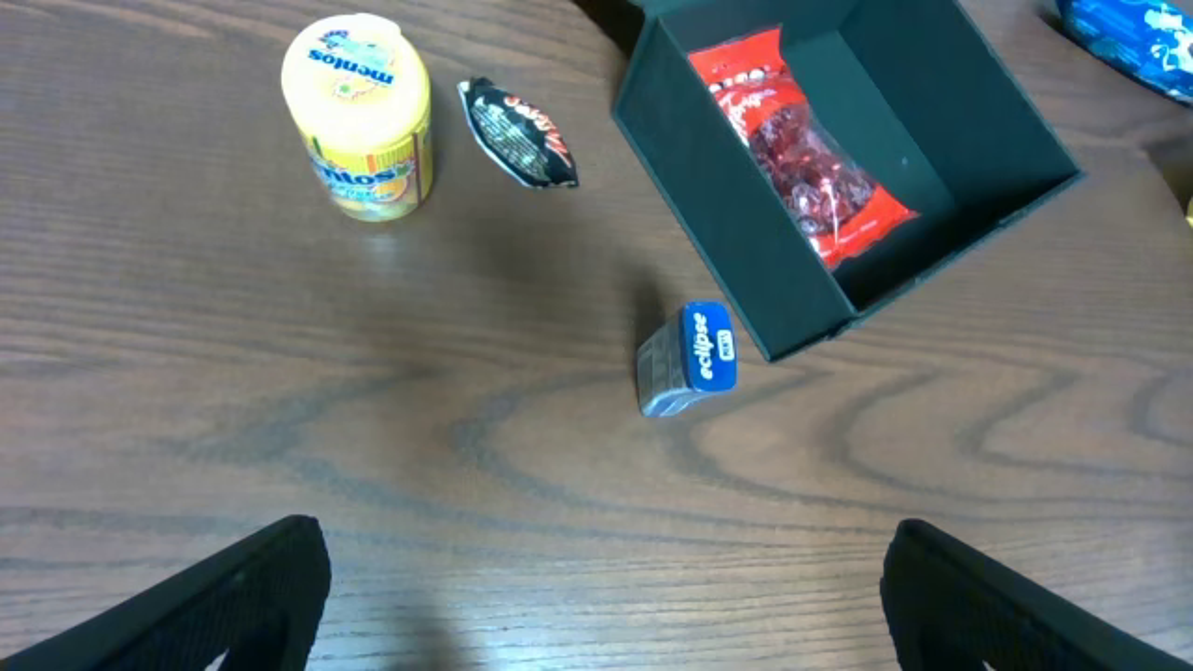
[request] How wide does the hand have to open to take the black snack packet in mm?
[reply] Maybe 36 millimeters.
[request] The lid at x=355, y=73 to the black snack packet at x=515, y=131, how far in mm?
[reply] Just about 108 millimeters.
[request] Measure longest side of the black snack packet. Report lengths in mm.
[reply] It comes to about 84 millimeters.
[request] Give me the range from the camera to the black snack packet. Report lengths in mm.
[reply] That's 332 millimeters.
